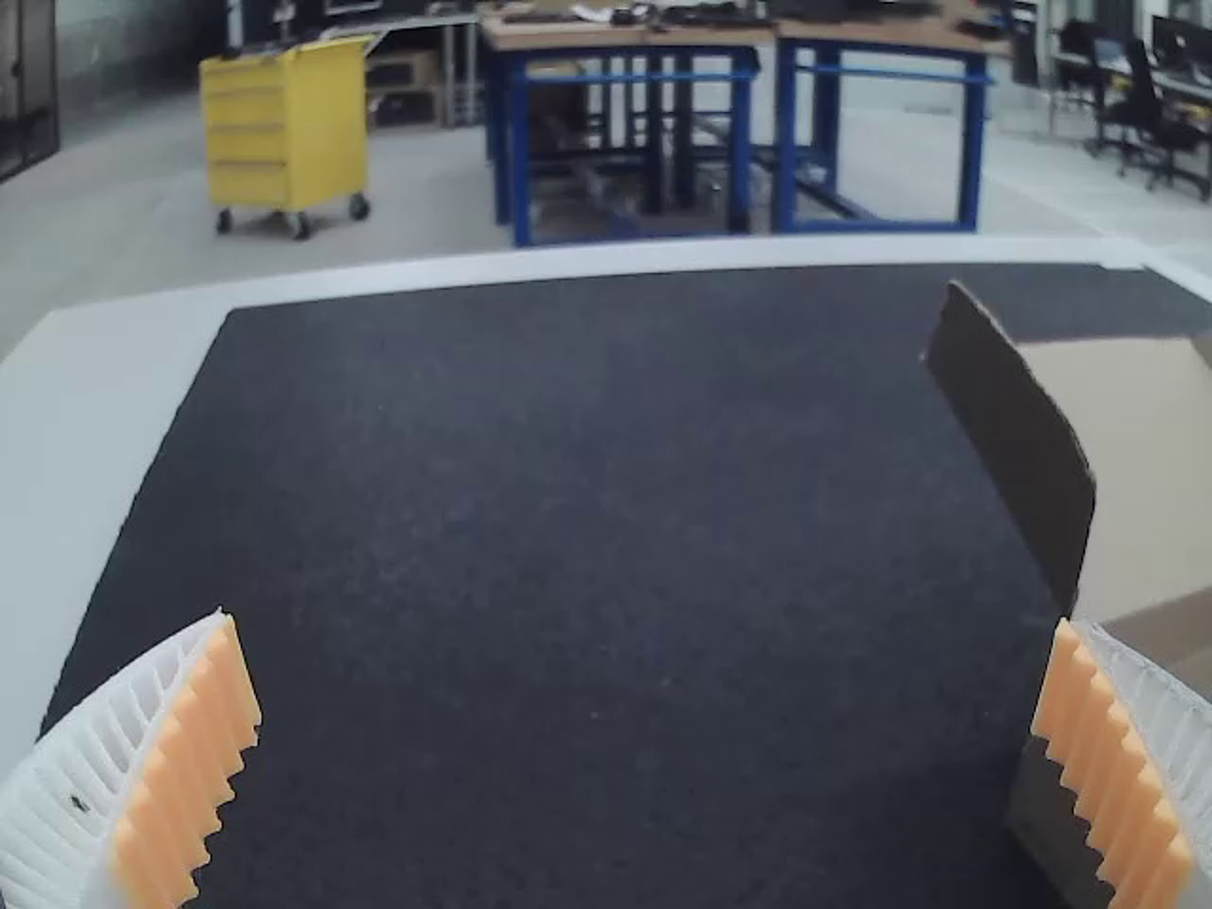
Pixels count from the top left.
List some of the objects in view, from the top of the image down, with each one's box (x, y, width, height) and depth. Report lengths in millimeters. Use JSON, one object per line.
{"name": "black computer monitor", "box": [1151, 15, 34, 53], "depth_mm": 6133}
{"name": "blue workbench", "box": [483, 17, 288, 229], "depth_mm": 2837}
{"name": "blue workbench", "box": [771, 19, 221, 214], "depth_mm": 3964}
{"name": "black office chair", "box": [1057, 19, 41, 87], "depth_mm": 7179}
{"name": "yellow tool cabinet", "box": [201, 38, 168, 203], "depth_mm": 3900}
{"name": "black office chair", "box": [1125, 38, 87, 163], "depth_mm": 5922}
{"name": "black office chair", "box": [1085, 40, 53, 130], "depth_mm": 6195}
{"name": "cardboard box", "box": [365, 49, 72, 42], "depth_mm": 6449}
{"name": "cardboard box", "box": [371, 83, 74, 44], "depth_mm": 6611}
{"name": "cardboard box", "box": [926, 284, 286, 625], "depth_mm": 369}

